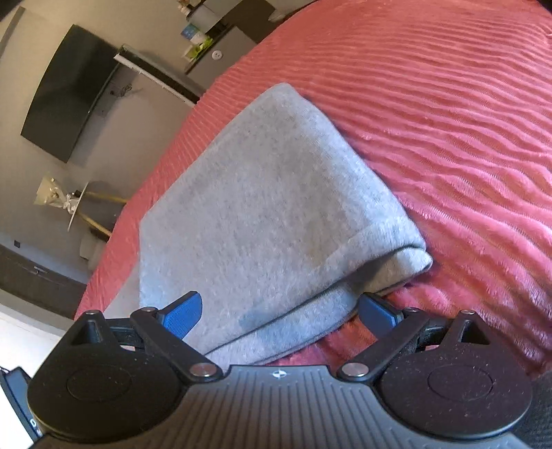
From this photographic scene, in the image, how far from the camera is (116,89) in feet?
4.473

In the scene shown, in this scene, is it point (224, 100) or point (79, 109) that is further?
point (79, 109)

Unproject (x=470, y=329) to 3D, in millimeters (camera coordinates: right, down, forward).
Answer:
(70, 34, 72)

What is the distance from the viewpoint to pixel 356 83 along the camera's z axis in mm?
222

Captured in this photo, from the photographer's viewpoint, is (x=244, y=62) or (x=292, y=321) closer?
(x=292, y=321)

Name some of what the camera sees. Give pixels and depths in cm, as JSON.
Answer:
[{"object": "bed", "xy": [448, 121], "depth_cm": 14.0}]

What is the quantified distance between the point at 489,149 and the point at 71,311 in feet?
11.647

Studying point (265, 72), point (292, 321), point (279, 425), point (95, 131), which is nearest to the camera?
point (279, 425)

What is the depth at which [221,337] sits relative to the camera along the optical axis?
186 mm

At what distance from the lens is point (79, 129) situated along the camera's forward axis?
136.6 centimetres

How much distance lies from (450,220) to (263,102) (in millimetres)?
213

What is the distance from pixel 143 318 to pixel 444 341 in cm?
10.2

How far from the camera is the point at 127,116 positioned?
1538 mm

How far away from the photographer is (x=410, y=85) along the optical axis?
6.84 inches

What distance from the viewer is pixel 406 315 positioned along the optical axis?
89 millimetres

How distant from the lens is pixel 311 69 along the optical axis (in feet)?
0.956

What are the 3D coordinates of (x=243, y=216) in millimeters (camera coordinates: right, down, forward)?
(-31, -17, 216)

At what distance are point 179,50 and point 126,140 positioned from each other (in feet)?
2.642
